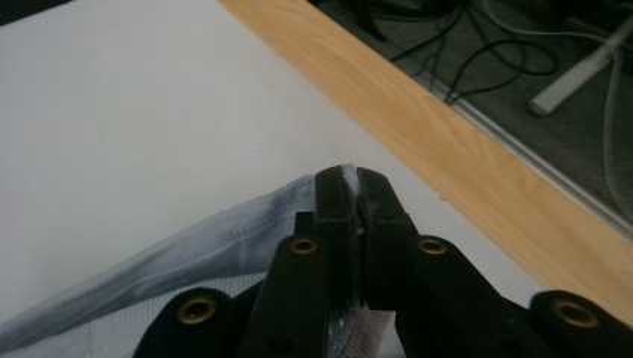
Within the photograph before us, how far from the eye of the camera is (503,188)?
0.271 metres

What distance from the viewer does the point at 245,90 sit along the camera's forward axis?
28.8 cm

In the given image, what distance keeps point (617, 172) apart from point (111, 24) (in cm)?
137.8

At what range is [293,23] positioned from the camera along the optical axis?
1.207 feet

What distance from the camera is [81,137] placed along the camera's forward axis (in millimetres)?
257

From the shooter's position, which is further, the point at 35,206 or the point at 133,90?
the point at 133,90

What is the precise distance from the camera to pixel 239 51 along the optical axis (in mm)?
313

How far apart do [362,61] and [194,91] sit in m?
0.171

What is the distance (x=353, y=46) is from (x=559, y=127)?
1.107 meters

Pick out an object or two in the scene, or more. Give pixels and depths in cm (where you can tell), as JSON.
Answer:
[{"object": "wooden strip", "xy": [463, 142], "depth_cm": 29.4}, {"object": "garment", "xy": [224, 239]}]

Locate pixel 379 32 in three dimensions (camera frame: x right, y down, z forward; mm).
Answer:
(260, -596, 1314)

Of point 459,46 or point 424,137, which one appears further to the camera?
point 459,46

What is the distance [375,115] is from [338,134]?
0.191 feet

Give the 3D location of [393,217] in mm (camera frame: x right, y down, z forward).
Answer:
(19, 10, 80)

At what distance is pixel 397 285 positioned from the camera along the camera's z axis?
7.6cm

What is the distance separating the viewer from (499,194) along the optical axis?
0.269m

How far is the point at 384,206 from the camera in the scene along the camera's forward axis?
85 millimetres
